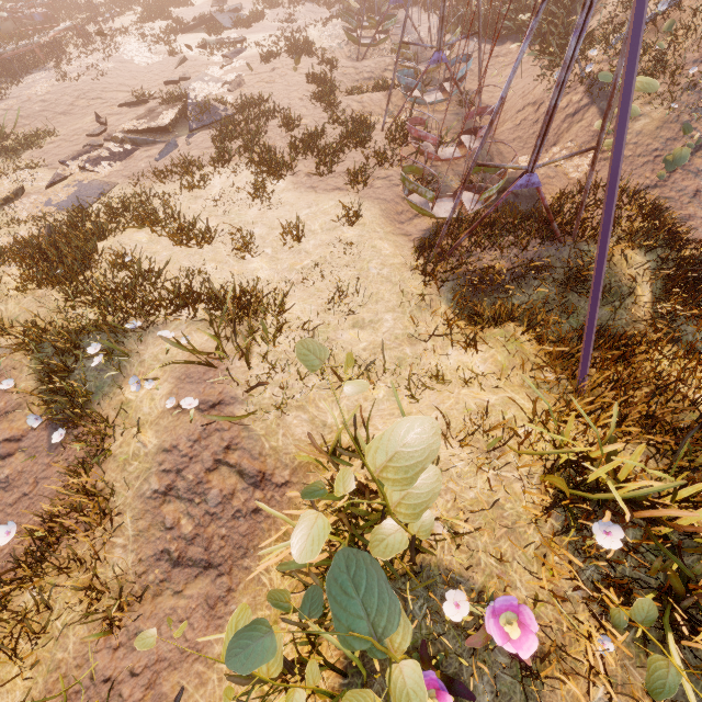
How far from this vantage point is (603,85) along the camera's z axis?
32.2 feet

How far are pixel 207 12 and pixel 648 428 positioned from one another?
25803 millimetres

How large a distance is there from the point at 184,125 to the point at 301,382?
11668 mm

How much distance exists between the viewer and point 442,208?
27.6 ft

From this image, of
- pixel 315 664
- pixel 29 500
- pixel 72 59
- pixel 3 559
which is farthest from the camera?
pixel 72 59

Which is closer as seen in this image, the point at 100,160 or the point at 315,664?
the point at 315,664

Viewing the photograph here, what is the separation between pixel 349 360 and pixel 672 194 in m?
11.3

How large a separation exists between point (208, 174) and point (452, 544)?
35.6 feet

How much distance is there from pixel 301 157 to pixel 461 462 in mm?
9666

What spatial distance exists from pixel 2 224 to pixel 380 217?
1003 centimetres

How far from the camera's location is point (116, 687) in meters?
3.84

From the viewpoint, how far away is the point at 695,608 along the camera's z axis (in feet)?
11.6

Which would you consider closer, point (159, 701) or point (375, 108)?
point (159, 701)

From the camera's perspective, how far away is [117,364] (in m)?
5.93

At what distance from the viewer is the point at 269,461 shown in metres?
4.98

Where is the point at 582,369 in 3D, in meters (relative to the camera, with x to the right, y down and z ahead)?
(3.46, 0.27, 5.23)

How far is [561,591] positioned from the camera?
3.60m

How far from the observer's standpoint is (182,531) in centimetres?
465

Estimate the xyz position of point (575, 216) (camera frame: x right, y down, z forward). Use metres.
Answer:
(4.59, -2.75, 7.18)

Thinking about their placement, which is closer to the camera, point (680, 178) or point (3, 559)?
point (3, 559)

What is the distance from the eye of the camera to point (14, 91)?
14.2 m

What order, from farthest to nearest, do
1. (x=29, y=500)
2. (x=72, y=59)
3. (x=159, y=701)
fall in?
(x=72, y=59) → (x=29, y=500) → (x=159, y=701)

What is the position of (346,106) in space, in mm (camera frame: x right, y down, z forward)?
(-166, -8186, 11773)
